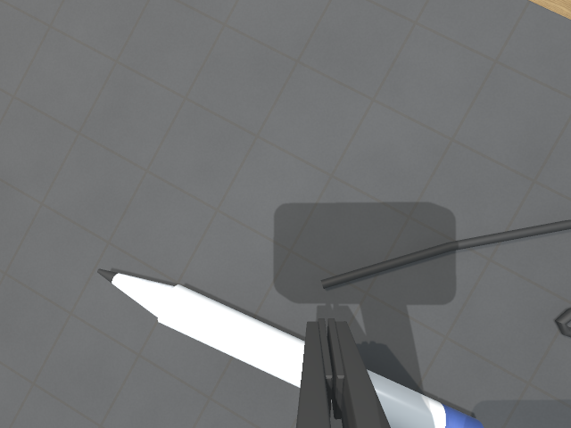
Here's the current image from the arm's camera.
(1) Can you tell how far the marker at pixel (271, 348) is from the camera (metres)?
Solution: Roughly 0.113 m.
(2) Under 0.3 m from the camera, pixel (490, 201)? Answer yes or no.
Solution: Yes
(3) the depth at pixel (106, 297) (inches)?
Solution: I'd estimate 5.2 in.
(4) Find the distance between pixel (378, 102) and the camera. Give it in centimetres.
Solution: 12.5 cm or so.
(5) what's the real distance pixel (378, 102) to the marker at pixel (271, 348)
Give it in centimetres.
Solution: That's roughly 9.6 cm.
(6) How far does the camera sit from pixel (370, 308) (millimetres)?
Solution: Somewhere near 124 mm.
